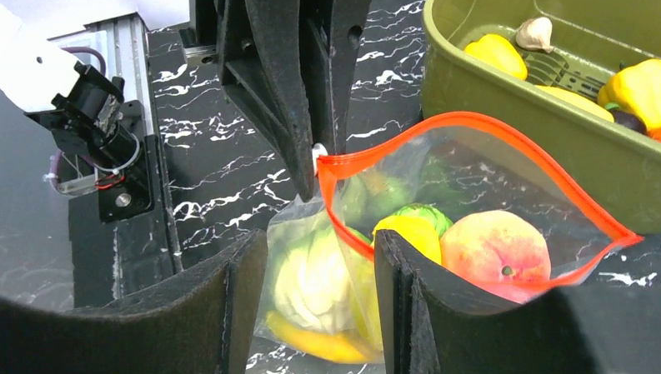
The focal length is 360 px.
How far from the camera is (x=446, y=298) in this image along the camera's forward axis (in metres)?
0.073

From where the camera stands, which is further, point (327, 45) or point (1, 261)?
point (1, 261)

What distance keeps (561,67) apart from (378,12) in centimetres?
31.1

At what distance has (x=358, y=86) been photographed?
0.564 metres

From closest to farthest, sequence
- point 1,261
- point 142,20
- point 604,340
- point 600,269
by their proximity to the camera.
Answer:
point 604,340 → point 600,269 → point 1,261 → point 142,20

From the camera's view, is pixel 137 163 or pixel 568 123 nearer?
pixel 568 123

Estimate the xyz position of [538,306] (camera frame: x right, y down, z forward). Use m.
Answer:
(0.023, 0.013, 0.039)

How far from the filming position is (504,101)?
0.366 meters

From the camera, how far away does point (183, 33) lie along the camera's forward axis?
0.185 m

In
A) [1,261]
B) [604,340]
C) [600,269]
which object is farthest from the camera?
[1,261]

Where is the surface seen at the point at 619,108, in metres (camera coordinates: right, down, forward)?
(0.355, -0.096, 0.432)

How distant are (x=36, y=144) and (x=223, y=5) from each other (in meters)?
0.568

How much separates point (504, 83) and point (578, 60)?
0.293 metres

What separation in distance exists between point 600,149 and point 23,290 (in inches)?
26.26

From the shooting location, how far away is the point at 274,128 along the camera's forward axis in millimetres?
187

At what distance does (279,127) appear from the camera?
180 mm

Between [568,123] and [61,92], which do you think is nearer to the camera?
[568,123]

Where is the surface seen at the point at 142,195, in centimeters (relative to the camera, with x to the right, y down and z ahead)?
(-25.3, 1.2, 49.1)

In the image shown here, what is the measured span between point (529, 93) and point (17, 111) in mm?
733

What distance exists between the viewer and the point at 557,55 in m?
0.534

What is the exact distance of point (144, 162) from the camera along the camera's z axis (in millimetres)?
512

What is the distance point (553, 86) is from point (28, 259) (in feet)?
2.470

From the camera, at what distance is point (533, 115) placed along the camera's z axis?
0.356 meters
